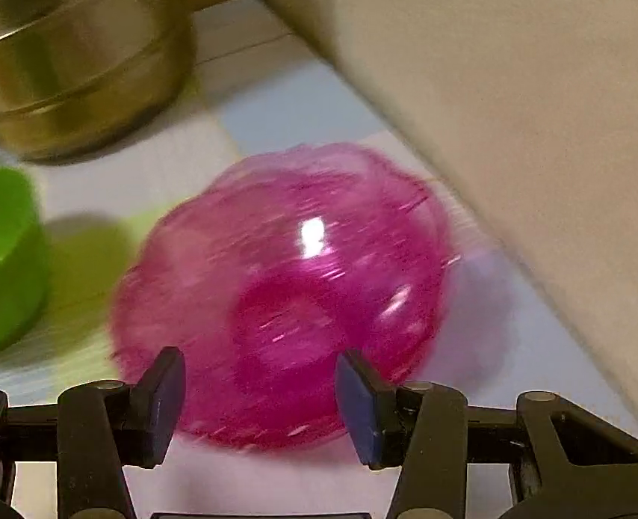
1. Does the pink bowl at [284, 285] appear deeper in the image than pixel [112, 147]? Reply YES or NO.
NO.
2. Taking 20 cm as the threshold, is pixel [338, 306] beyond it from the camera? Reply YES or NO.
YES.
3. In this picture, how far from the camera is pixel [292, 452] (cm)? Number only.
28.3
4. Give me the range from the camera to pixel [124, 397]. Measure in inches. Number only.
3.7
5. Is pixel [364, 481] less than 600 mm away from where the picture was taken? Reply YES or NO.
YES.
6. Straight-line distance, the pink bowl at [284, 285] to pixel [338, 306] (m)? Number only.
0.040
